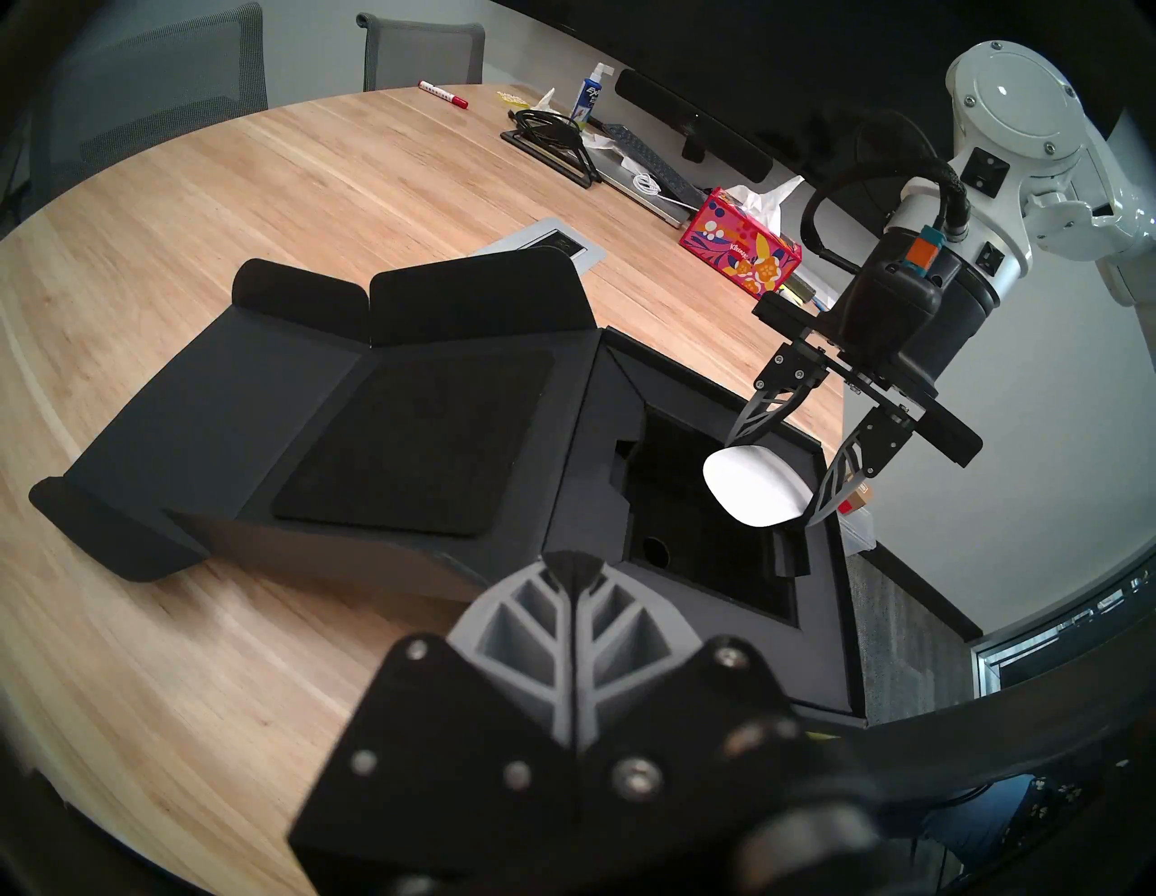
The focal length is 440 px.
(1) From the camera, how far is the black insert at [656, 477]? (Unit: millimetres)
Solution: 350
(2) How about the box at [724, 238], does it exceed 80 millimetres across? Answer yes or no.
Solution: Yes
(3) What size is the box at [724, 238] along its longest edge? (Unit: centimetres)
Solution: 22.4
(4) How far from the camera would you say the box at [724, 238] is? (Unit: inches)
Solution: 33.8
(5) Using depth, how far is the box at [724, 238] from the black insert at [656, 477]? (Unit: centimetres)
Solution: 71.6
